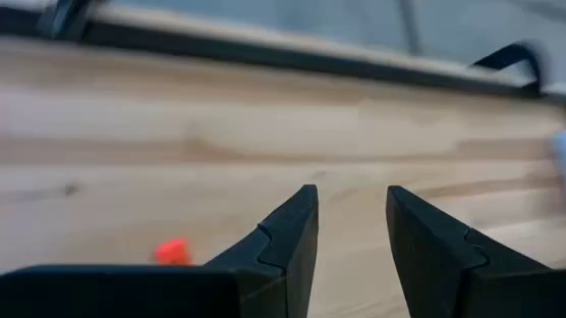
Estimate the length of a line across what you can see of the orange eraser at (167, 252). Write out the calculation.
Actual span: about 2.3 cm
Opposite edges: (155, 252), (187, 252)
Span in the image = 187 - 155 = 32 px
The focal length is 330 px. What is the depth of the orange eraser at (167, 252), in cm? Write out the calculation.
Depth = focal length * actual span / span in the image = 330 * 2.3 / 32 = 23.7 cm
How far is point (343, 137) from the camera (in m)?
0.362
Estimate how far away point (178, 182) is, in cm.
27.2
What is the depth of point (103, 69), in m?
0.268
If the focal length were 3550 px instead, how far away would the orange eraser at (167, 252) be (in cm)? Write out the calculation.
Depth = focal length * actual span / span in the image = 3550 * 2.3 / 32 = 255.2 cm
